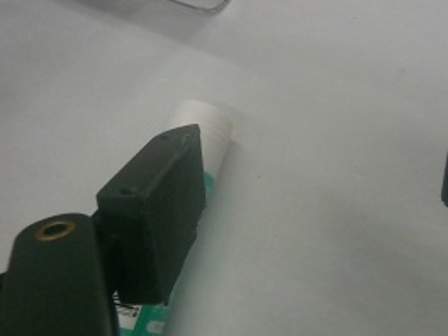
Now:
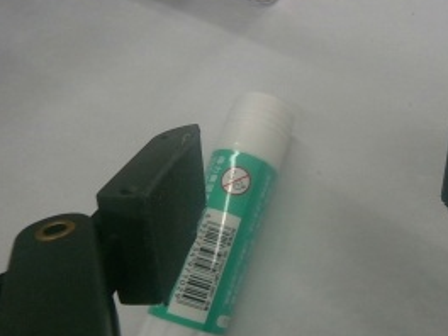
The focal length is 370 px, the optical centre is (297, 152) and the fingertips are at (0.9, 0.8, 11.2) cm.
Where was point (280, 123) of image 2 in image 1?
[217, 130]
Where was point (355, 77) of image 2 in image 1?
[298, 81]
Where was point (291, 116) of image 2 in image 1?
[228, 123]
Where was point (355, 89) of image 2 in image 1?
[298, 93]
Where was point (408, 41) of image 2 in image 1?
[351, 45]
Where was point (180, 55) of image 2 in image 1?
[126, 65]
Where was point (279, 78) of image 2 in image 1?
[223, 86]
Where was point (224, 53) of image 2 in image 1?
[170, 62]
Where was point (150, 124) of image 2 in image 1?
[92, 136]
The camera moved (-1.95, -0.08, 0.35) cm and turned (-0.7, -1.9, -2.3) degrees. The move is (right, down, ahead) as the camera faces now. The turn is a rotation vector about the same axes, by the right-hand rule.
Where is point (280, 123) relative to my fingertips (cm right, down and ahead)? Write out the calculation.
Same point in image 1: (217, 130)
Lens distortion: small
With the camera's turn undone = (217, 130) rotated by (0.7, 1.9, 2.3) degrees = (231, 123)
Shift in x = 231 - 280 = -49 px
Pixels from centre = 231 - 297 = -66 px
Depth = (focal length * move right - pixels from centre * move ahead) / shift = (370 * (-1.95) - (-66) * 0.35) / (-49) = (-721.5 - (-23.1)) / (-49) = -698.4 / (-49) = 14.3 cm
Right of the camera = (x - centre x) * depth / focal length = (280 - 297) * 14.3 / 370 = -0.7 cm
Down from the camera = (y - centre y) * depth / focal length = (123 - 152) * 14.3 / 370 = -1.1 cm
From the fingertips = (right, down, depth) - fingertips = (-0.7, -1.1, 14.3) - (0.9, 0.8, 11.2) = (-1.6, -1.9, 3.1) cm
If I closed now, would that point be between the fingertips? no
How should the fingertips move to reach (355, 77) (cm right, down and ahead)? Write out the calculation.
Same point in image 1: (298, 81)
Lens distortion: small
With the camera's turn undone = (298, 81) rotated by (0.7, 1.9, 2.3) degrees = (313, 77)
Shift in x = 313 - 355 = -42 px
Pixels from centre = 313 - 297 = 16 px
Depth = (focal length * move right - pixels from centre * move ahead) / shift = (370 * (-1.95) - 16 * 0.35) / (-42) = (-721.5 - 5.6) / (-42) = -727.1 / (-42) = 17.3 cm
Right of the camera = (x - centre x) * depth / focal length = (355 - 297) * 17.3 / 370 = 2.7 cm
Down from the camera = (y - centre y) * depth / focal length = (77 - 152) * 17.3 / 370 = -3.5 cm
From the fingertips = (right, down, depth) - fingertips = (2.7, -3.5, 17.3) - (0.9, 0.8, 11.2) = (1.8, -4.3, 6.1) cm
If I closed now, would that point be between the fingertips? no
